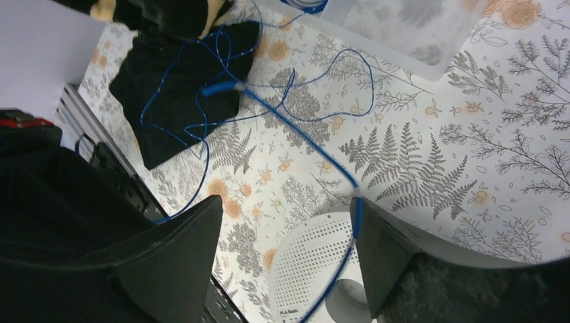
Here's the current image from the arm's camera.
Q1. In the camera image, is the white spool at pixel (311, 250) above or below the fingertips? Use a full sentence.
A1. In the camera image, the white spool at pixel (311, 250) is below the fingertips.

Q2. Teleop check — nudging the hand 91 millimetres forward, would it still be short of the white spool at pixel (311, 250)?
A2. no

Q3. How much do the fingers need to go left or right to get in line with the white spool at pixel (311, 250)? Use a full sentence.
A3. Laterally, the white spool at pixel (311, 250) lies away from the gripper tips by 2.8 centimetres to the right.

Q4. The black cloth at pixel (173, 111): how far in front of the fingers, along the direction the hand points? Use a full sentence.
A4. For the fingertips to be even with the black cloth at pixel (173, 111), the arm must advance 29.9 centimetres.

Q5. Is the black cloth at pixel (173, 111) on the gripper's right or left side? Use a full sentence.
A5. In the photo, the black cloth at pixel (173, 111) is found to the left of the gripper.

